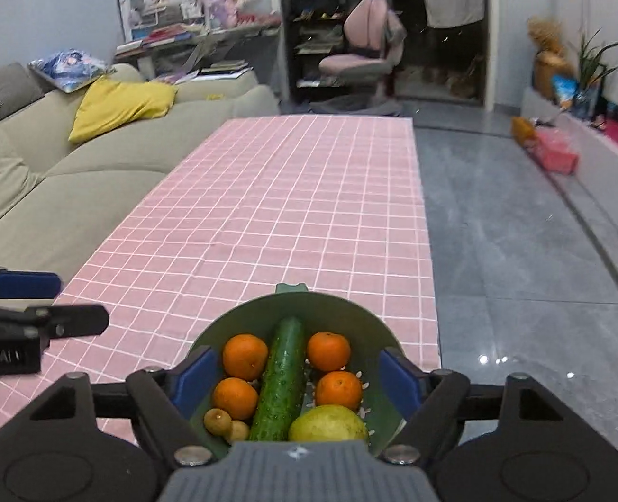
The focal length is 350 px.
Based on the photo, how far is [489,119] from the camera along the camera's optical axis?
221.9cm

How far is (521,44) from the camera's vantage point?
6.380ft

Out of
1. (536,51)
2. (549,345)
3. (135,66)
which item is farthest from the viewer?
(536,51)

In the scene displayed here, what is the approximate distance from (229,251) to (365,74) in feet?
6.046

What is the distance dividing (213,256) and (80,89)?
1.293m

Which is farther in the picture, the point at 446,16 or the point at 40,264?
the point at 446,16

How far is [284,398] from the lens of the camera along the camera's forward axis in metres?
0.280

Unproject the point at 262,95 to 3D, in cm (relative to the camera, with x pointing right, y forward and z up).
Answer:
(-20.9, 151.6, 71.7)

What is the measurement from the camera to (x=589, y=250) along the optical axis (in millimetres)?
1024

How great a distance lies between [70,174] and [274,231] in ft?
2.554

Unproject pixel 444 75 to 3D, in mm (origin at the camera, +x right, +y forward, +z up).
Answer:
(1388, 3117, 1803)

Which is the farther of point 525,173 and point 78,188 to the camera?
point 525,173

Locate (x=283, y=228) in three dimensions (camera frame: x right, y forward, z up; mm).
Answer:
(-41, 560, 36)

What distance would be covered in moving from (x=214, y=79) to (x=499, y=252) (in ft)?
4.493

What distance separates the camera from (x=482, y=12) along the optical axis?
2.225m

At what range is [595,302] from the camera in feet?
2.745

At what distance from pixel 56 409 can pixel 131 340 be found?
1.241 feet

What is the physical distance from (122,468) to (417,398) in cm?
7.8

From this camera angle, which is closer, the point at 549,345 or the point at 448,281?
the point at 549,345

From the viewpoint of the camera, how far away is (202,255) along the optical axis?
52.1cm

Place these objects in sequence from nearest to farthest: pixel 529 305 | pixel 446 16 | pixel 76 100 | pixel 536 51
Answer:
pixel 529 305 → pixel 76 100 → pixel 536 51 → pixel 446 16

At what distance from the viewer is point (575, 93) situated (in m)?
1.501

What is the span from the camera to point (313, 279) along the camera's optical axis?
0.461 m
